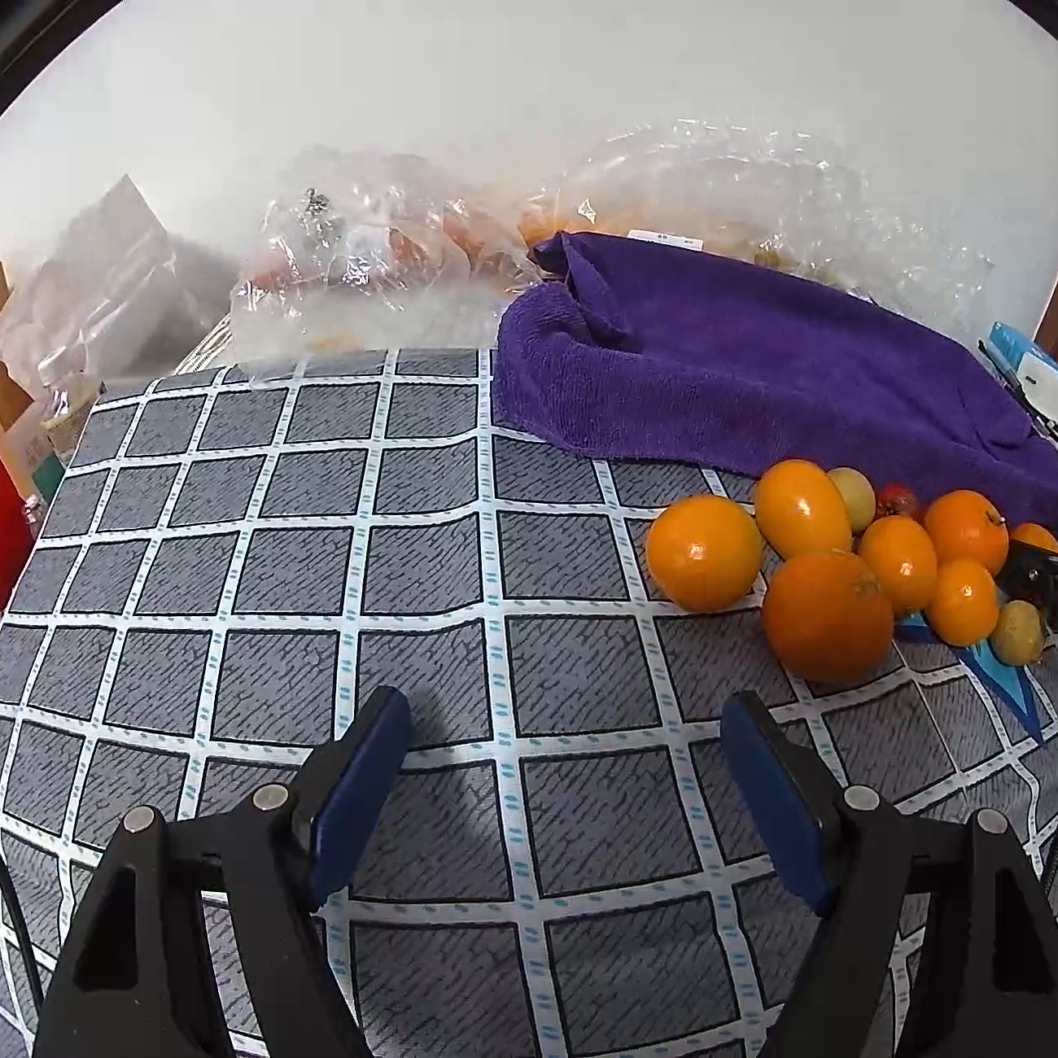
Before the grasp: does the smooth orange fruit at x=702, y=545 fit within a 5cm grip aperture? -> Yes.
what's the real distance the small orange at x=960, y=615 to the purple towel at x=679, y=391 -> ~12.8cm.
